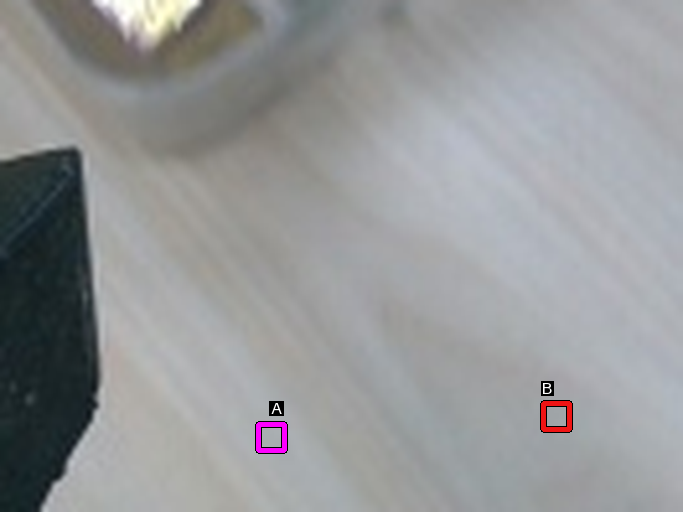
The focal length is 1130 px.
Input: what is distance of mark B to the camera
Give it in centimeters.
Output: 27.1 centimeters.
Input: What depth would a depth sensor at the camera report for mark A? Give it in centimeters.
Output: 27.0 centimeters.
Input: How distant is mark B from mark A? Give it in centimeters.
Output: 6.7 centimeters.
